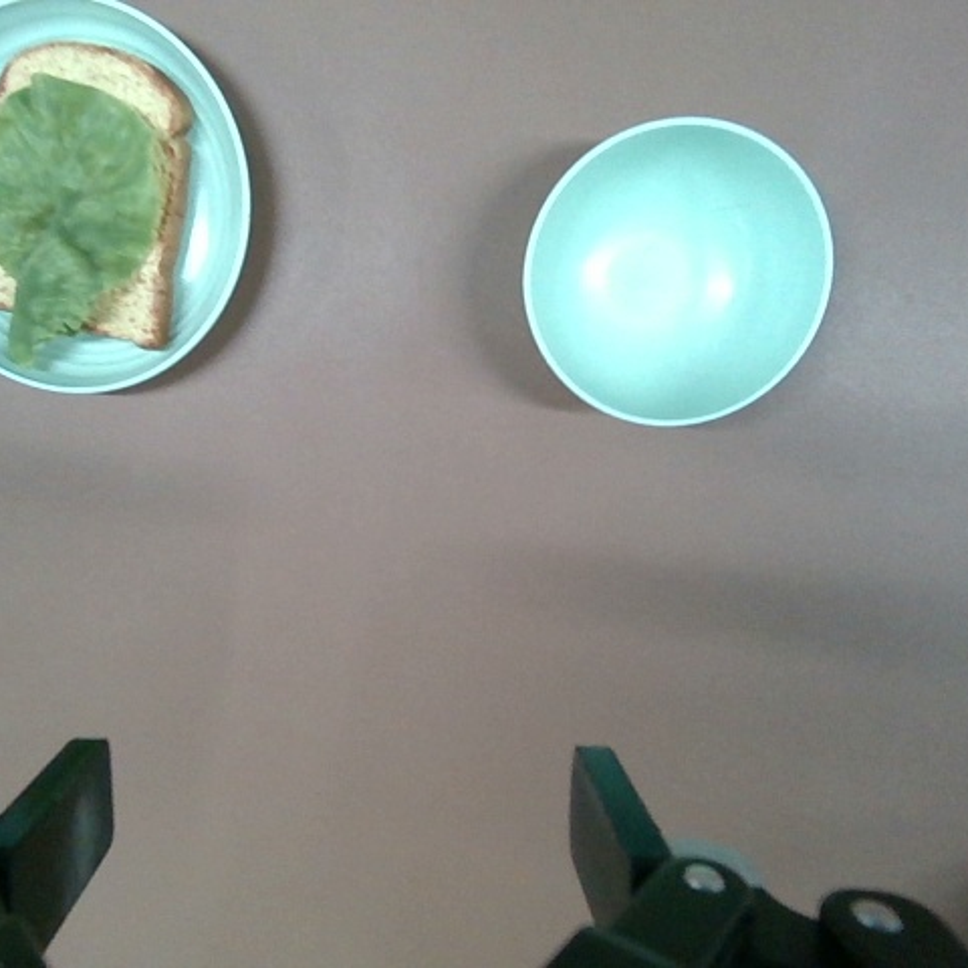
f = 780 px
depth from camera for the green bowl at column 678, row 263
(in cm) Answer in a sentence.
The depth of the green bowl at column 678, row 263 is 39.2cm.

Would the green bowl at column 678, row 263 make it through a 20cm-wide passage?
yes

